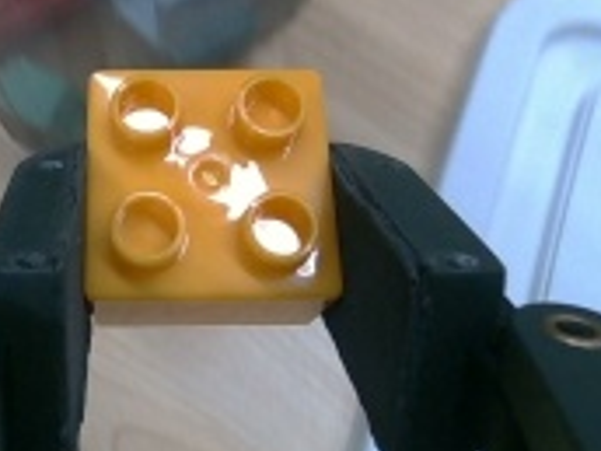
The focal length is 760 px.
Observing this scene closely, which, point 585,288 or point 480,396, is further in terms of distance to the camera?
point 585,288

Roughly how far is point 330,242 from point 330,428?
0.145 meters

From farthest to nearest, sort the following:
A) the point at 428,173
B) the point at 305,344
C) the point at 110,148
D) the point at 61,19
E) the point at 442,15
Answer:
the point at 442,15, the point at 428,173, the point at 305,344, the point at 61,19, the point at 110,148

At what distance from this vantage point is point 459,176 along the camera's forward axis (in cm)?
25.0

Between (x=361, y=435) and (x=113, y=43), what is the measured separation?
0.127m

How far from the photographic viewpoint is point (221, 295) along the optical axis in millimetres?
86

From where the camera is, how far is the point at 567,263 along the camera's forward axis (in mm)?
248

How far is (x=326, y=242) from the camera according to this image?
0.090 meters

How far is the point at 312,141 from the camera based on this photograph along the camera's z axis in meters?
0.094

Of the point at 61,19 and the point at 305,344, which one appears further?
the point at 305,344

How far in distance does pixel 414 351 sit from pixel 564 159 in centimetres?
20.5

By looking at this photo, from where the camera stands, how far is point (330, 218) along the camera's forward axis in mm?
91

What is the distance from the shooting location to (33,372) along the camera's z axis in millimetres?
68

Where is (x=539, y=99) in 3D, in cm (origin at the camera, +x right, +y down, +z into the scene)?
(7.7, -4.2, 26.9)

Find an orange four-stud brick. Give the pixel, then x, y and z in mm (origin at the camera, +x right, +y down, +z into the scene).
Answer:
[211, 194], at (-11, -4, 90)

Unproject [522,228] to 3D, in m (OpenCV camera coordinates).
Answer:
(0.066, 0.000, 0.251)

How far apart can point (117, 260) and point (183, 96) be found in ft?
0.075

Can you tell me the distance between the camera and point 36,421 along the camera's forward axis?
0.230 feet
